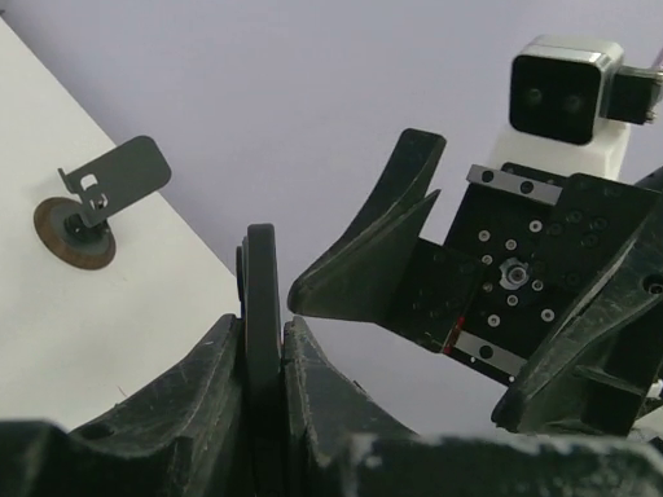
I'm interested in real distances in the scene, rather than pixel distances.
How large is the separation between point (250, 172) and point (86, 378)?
0.386 meters

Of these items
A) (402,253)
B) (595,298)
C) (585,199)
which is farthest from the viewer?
(402,253)

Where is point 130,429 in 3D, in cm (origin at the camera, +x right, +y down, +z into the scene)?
(-2.7, 2.4, 7.1)

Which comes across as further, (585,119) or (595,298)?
(585,119)

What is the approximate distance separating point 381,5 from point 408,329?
0.527 metres

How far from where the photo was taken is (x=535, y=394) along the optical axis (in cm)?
18.0

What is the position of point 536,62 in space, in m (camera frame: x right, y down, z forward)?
(0.094, -0.085, 0.268)

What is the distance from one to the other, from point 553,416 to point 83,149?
0.655m

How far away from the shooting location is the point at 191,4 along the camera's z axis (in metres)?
0.725

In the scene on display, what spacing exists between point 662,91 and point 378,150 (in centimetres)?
49.4

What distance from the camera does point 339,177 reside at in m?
0.765

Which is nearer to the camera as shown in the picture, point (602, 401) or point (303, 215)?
point (602, 401)

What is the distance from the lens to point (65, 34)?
2.497ft

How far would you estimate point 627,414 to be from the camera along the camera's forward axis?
22.1 centimetres

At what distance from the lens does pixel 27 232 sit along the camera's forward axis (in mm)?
532

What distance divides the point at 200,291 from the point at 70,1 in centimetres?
44.0

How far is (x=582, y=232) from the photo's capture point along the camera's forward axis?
258 millimetres

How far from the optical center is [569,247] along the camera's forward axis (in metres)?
0.260

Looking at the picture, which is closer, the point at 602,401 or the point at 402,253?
the point at 602,401

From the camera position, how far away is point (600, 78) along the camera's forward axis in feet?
0.838

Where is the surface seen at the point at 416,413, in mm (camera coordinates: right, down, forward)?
(126, 250, 855)

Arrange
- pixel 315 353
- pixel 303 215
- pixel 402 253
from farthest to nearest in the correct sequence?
pixel 303 215
pixel 402 253
pixel 315 353

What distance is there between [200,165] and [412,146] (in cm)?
55.0
